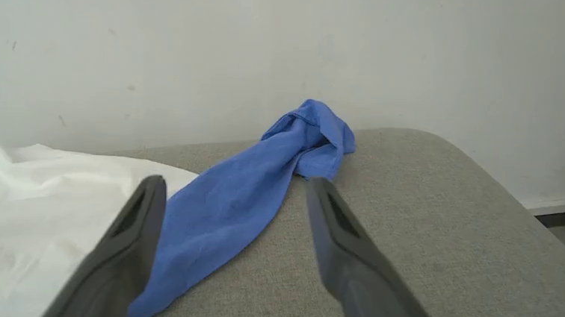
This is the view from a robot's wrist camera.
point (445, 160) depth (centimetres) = 46.9
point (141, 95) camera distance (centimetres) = 55.0
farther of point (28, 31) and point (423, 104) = point (423, 104)
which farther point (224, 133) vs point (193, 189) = point (224, 133)
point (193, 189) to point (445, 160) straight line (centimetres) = 30.4
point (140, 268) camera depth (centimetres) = 8.3
